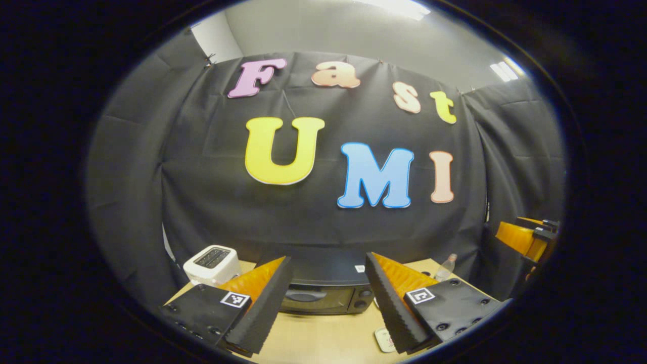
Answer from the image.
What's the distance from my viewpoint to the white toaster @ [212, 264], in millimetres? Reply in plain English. The camera is 360 mm from the white toaster @ [212, 264].
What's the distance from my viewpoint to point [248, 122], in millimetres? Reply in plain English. The camera is 617 mm from point [248, 122].
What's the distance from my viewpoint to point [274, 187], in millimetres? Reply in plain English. The camera is 620 mm from point [274, 187].
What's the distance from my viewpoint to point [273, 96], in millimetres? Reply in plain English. The camera is 637 mm from point [273, 96].
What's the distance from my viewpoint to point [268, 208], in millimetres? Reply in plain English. The camera is 623 mm from point [268, 208].
